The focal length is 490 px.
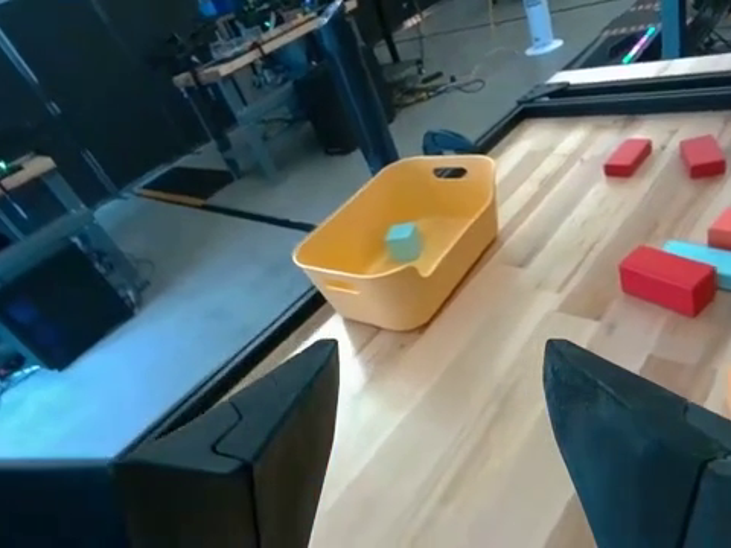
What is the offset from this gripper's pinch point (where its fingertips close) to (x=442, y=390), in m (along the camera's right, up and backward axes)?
(0.042, -0.071, -0.276)

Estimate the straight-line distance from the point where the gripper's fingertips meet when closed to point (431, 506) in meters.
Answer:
0.241

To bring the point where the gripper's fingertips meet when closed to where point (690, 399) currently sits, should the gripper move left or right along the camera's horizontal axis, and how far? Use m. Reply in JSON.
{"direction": "right", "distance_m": 0.188}

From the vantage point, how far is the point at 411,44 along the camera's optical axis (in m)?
5.061

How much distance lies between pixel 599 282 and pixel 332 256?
26.4 cm

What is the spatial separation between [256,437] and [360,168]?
324.5 cm

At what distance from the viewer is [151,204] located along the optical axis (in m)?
4.184

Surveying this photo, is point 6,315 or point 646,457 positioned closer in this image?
point 646,457

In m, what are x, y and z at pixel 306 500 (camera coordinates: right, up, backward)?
(-0.010, -0.038, -0.082)

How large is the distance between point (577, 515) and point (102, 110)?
4645mm

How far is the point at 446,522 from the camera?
0.299 m

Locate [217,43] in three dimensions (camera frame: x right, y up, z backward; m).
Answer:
(-1.038, 1.624, -3.555)

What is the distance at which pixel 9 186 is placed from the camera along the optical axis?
7.949 ft

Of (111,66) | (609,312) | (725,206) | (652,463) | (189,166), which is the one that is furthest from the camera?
(189,166)

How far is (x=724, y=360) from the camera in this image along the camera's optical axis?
30.7cm

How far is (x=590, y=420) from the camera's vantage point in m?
0.083

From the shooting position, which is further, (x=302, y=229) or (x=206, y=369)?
(x=302, y=229)

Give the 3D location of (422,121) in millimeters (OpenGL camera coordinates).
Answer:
(412, 1091, -3507)

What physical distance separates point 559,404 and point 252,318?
2.198m

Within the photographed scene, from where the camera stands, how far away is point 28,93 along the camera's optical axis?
3.782m

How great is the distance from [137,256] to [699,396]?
3.503 meters

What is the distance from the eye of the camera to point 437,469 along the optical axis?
0.330 metres

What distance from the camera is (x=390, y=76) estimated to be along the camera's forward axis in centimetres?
447.3

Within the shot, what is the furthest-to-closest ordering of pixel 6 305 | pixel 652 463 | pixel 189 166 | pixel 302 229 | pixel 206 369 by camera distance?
pixel 189 166 > pixel 302 229 > pixel 6 305 > pixel 206 369 > pixel 652 463

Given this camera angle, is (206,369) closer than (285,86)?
Yes

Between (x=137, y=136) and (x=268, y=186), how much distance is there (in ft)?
5.066

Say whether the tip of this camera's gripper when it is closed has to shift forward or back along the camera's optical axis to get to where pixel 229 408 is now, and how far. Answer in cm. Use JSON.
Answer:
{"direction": "back", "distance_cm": 3.5}
